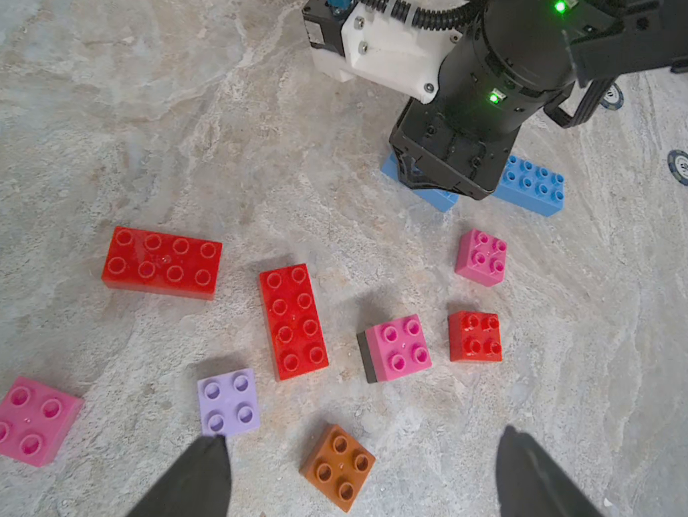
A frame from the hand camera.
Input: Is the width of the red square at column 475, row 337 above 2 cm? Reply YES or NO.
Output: YES
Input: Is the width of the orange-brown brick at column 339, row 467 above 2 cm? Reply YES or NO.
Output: YES
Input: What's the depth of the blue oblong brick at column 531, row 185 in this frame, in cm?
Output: about 37.4 cm
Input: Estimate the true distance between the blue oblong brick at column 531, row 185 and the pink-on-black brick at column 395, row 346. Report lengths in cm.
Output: about 17.5 cm
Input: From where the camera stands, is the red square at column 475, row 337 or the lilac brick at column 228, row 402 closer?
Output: the lilac brick
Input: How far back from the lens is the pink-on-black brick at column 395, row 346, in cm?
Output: about 28.9 cm
